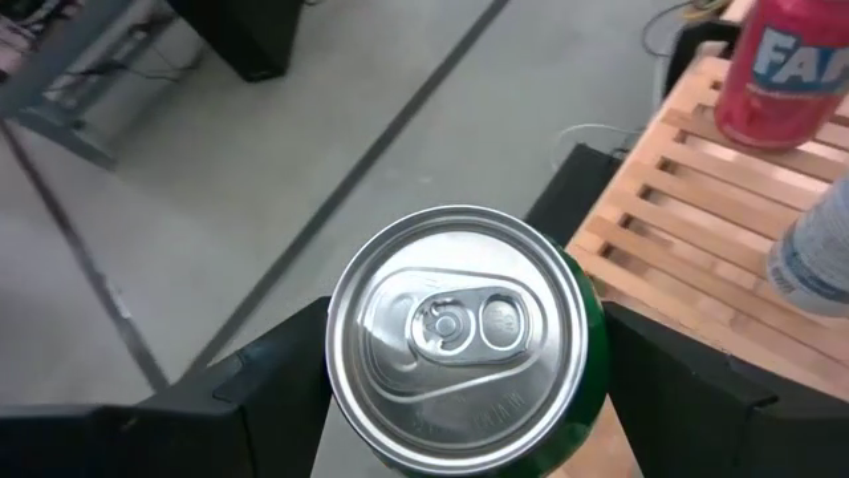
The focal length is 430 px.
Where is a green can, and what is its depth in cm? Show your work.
Position in the image: (467, 352)
Edge pixels: (326, 339), (605, 343)
Size in the image = √((605 − 326)² + (343 − 339)²) = 279 px
Actual size ≈ 5.7 cm
Distance = focal length × actual size / size in the image = 430 × 5.7 / 279 = 8.8 cm
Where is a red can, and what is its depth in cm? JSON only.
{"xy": [788, 75], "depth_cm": 23.5}
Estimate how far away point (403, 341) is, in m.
0.09
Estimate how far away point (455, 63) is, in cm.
182.2
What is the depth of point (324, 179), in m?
1.79
